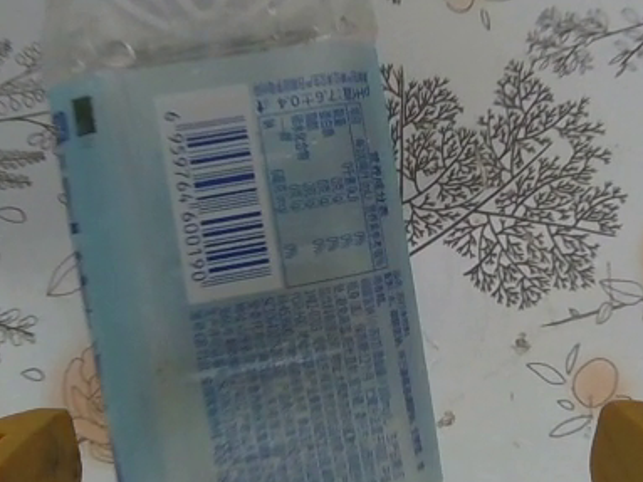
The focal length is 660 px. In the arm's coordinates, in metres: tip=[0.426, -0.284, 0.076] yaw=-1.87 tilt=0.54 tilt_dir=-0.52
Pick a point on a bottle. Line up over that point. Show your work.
Bottle: at (212, 69)
Spot straight below the gripper: (326, 418)
Gap right in the image: about -0.017 m
Gap up in the image: about 0.054 m
Image right, in the arm's axes = (cos(yaw), sin(yaw)) = (cos(-1.87), sin(-1.87)) = (-0.295, -0.956)
Image up, in the arm's axes = (-sin(yaw), cos(yaw)) = (0.956, -0.295)
Move = gap right * image right + gap up * image up = -0.017 * (-0.295, -0.956) + 0.054 * (0.956, -0.295) = (0.057, 0.000) m
Goal = tip + move = (0.426, -0.284) + (0.057, 0.000) = (0.483, -0.284) m
Length of the move = sqrt(0.057^2 + 0.000^2) = 0.057 m
Already lined up (within 0.02 m)? 0.057 >= 0.02, so no
